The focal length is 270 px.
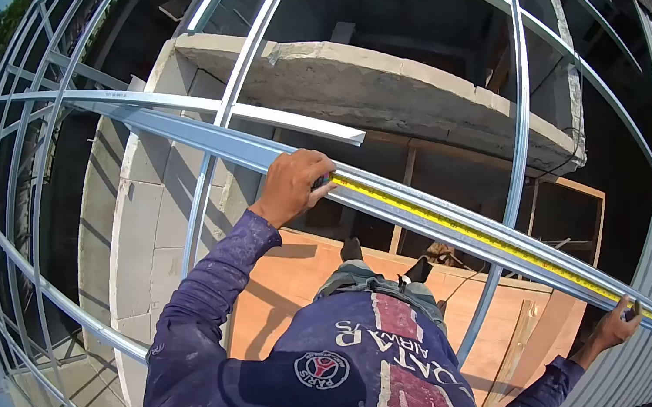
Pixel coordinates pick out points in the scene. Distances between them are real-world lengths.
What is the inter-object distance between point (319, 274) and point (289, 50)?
3.709 feet

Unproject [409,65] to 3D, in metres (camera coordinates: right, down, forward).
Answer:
(0.288, -0.487, 0.816)

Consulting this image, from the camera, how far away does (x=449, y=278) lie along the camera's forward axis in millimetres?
1268

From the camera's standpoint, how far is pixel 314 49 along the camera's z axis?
0.83m

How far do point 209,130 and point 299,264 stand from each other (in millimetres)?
1029

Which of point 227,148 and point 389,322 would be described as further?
point 227,148

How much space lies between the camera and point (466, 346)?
0.77 m

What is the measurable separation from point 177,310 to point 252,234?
0.534 feet

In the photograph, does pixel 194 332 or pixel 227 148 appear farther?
pixel 227 148

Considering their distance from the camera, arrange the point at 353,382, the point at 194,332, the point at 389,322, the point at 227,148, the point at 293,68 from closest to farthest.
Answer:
the point at 353,382 → the point at 194,332 → the point at 389,322 → the point at 227,148 → the point at 293,68

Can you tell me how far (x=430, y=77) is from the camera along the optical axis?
0.81 meters

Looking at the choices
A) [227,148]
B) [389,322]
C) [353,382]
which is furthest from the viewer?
[227,148]

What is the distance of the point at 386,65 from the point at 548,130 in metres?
0.75

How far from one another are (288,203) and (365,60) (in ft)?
2.20

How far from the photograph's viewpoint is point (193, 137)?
674 mm

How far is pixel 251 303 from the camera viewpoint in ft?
5.16

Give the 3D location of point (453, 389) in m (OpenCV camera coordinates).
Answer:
(0.142, 0.209, 0.220)

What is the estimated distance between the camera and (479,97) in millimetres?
823

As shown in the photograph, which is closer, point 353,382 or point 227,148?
point 353,382

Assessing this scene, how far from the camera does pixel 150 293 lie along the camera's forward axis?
1.00 metres

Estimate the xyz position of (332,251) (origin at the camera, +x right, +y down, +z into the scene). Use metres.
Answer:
(0.034, 0.272, 1.494)

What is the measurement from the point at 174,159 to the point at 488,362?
1.95 meters

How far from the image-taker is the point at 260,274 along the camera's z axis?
61.36 inches
